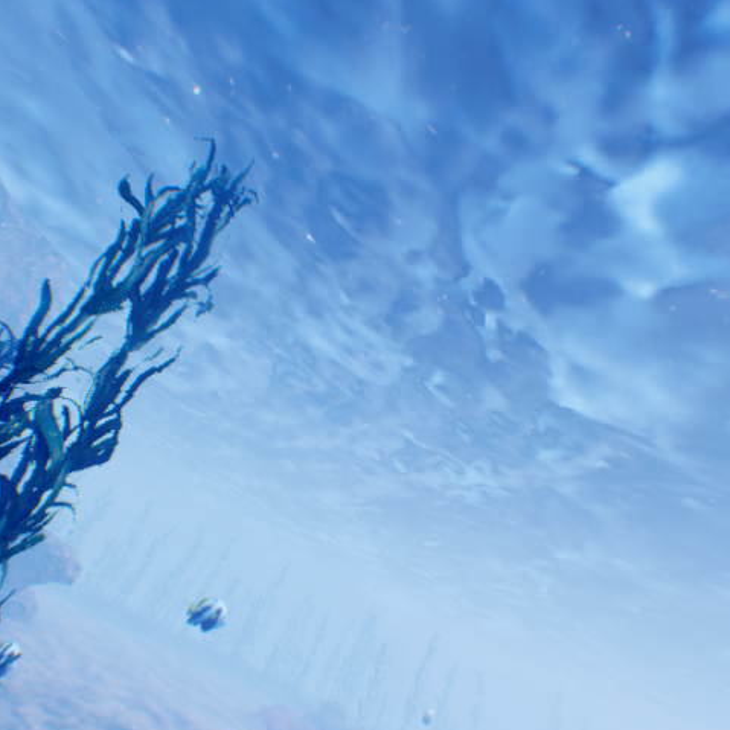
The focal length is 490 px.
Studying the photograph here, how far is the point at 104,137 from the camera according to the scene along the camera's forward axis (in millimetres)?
13946

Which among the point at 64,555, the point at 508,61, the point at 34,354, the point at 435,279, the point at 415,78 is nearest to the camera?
the point at 34,354

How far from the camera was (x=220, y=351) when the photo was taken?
21978 mm

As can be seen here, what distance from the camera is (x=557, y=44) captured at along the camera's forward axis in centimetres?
841

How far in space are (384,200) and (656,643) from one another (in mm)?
34997

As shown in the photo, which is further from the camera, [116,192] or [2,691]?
[116,192]

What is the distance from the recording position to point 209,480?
1779 inches

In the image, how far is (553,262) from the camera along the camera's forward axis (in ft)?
38.3

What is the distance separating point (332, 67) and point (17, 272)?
52.1 feet

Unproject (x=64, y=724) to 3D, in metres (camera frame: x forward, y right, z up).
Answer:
(9.56, -6.42, -7.69)

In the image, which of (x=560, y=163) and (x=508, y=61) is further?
(x=560, y=163)

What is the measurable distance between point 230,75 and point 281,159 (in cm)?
200

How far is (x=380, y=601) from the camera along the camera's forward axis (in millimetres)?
64387

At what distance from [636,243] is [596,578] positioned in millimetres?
22413

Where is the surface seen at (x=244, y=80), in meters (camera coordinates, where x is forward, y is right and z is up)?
(10.92, -2.64, 6.13)

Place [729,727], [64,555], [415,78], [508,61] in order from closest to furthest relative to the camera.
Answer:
[508,61] < [415,78] < [64,555] < [729,727]

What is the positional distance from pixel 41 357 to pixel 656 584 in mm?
28446

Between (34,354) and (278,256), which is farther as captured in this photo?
(278,256)

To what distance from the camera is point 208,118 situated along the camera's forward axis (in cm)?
1207

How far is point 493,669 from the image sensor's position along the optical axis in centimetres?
7607

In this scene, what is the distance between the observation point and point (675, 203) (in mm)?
9652

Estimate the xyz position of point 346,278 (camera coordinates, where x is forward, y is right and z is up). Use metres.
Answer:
(14.77, -0.59, 2.54)

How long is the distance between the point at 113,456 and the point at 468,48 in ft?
191
